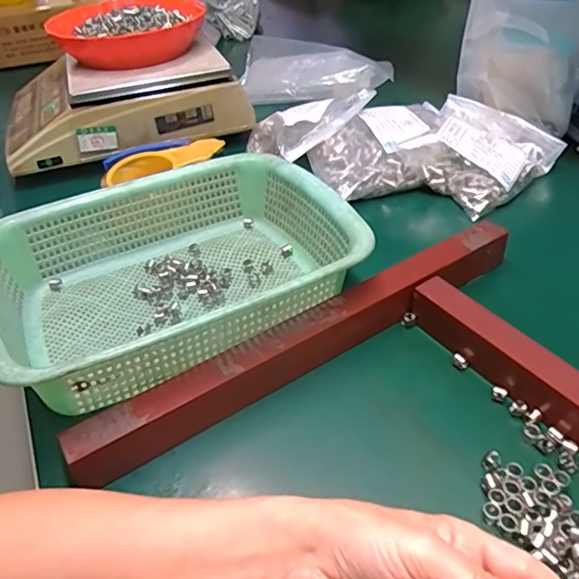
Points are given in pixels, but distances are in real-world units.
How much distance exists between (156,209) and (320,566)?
36.7 centimetres

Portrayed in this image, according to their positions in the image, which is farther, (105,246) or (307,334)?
(105,246)

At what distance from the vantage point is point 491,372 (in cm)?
40.4

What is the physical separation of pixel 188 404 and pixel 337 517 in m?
0.139

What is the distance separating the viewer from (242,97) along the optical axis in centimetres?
70.0

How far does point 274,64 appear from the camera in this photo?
2.986 ft

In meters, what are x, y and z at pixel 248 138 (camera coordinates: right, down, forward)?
(-0.057, -0.209, 0.718)

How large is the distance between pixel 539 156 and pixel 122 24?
552 mm

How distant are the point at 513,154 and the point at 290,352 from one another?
0.377m

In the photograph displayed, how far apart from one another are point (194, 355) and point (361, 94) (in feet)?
1.456

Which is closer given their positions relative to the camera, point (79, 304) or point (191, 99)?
point (79, 304)

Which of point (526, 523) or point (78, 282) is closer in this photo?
point (526, 523)

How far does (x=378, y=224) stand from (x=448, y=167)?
3.91 inches

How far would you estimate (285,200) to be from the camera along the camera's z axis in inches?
20.80

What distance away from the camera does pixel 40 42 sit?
105.0cm

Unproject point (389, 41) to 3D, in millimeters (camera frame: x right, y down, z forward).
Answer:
(236, -591, 1230)

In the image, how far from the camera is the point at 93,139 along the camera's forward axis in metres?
0.659

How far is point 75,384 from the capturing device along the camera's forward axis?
348mm

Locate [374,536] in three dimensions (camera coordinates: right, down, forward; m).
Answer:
(0.037, 0.108, 0.244)

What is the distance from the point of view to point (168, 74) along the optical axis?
67.0 centimetres

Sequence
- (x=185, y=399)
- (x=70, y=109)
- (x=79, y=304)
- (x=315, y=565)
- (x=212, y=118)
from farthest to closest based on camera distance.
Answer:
1. (x=212, y=118)
2. (x=70, y=109)
3. (x=79, y=304)
4. (x=185, y=399)
5. (x=315, y=565)

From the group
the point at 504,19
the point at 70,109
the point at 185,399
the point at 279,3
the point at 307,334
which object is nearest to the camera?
the point at 185,399

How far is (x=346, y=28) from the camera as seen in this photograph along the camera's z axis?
137.3cm
